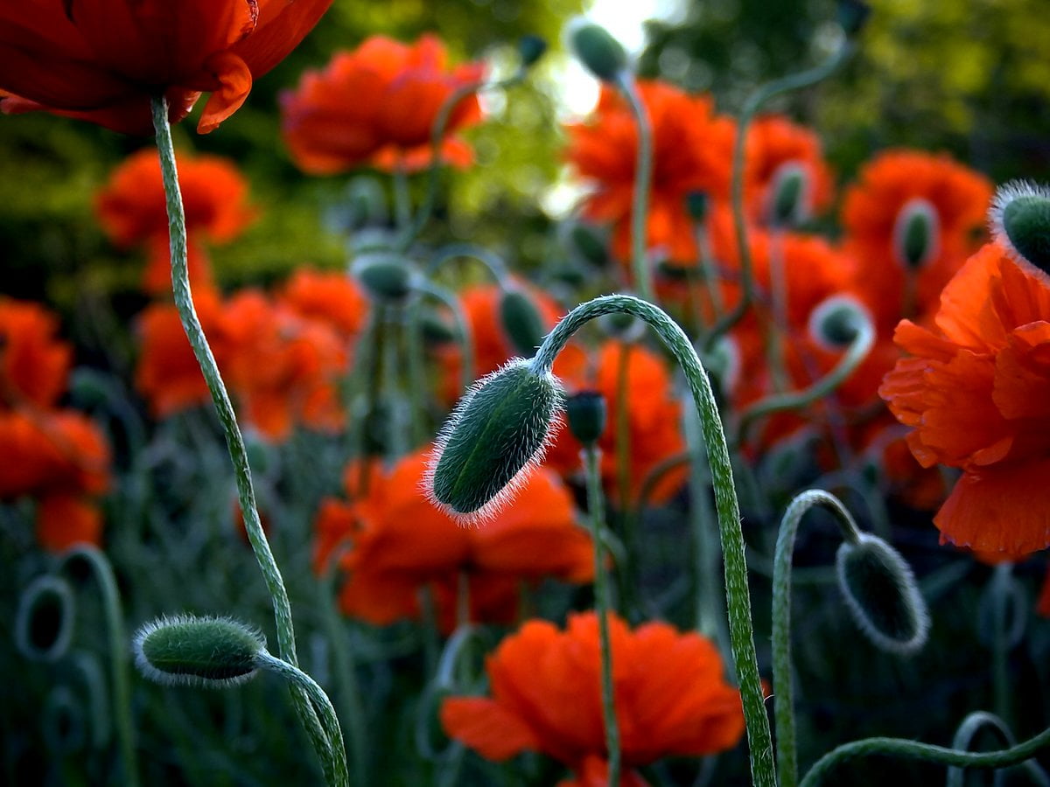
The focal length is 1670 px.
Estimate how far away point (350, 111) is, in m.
0.730
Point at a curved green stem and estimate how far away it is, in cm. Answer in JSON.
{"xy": [737, 177], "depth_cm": 65.2}
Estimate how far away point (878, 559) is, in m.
0.440
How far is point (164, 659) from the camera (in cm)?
39.7
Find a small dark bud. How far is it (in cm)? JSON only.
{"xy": [597, 49], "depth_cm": 65.1}
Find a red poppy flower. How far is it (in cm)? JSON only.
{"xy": [447, 546], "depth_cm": 58.6}
